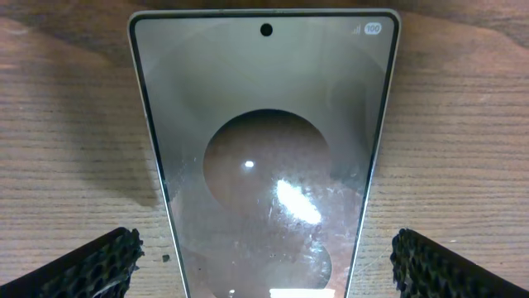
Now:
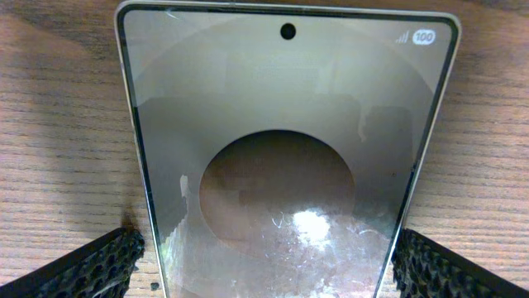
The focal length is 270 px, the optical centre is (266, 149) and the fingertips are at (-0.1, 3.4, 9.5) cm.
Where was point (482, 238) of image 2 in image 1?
[437, 201]
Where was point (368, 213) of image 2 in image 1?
[343, 175]
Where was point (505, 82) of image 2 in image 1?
[444, 73]
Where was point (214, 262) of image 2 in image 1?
[218, 226]
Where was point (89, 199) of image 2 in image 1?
[109, 184]
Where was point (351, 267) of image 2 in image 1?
[334, 223]
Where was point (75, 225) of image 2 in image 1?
[96, 207]
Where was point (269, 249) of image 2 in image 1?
[264, 211]
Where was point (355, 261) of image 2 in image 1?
[336, 217]
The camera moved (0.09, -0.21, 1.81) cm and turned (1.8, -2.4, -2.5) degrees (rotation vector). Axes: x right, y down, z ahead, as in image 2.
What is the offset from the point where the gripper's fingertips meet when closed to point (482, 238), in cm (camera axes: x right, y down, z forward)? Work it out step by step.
In image 1: (437, 201)
Lens distortion: small
Without the rotation = (437, 201) rotated by (-1.8, 2.4, 2.5) degrees = (452, 219)
Parallax in x = 452 - 482 = -30 px
Pixels from centre = 452 - 266 = 186 px
Depth = (focal length * move right - pixels from centre * move ahead) / parallax = (270 * 0.09 - 186 * 1.81) / (-30) = (24.3 - 336.66) / (-30) = -312.36 / (-30) = 10.4 cm
Right of the camera = (x - centre x) * depth / focal length = (482 - 266) * 10.4 / 270 = 8.3 cm
Down from the camera = (y - centre y) * depth / focal length = (238 - 149) * 10.4 / 270 = 3.4 cm
From the fingertips = (right, down, depth) - fingertips = (8.3, 3.4, 10.4) - (-0.1, 3.4, 9.5) = (8.4, 0.0, 0.9) cm
Between the fingers? no
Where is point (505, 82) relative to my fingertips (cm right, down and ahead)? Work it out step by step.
In image 1: (444, 73)
Lens distortion: small
Without the rotation = (444, 73) rotated by (-1.8, 2.4, 2.5) degrees = (462, 88)
Parallax in x = 462 - 505 = -43 px
Pixels from centre = 462 - 266 = 196 px
Depth = (focal length * move right - pixels from centre * move ahead) / parallax = (270 * 0.09 - 196 * 1.81) / (-43) = (24.3 - 354.76) / (-43) = -330.46 / (-43) = 7.7 cm
Right of the camera = (x - centre x) * depth / focal length = (505 - 266) * 7.7 / 270 = 6.8 cm
Down from the camera = (y - centre y) * depth / focal length = (82 - 149) * 7.7 / 270 = -1.9 cm
From the fingertips = (right, down, depth) - fingertips = (6.8, -1.9, 7.7) - (-0.1, 3.4, 9.5) = (6.9, -5.3, -1.8) cm
Between the fingers? no
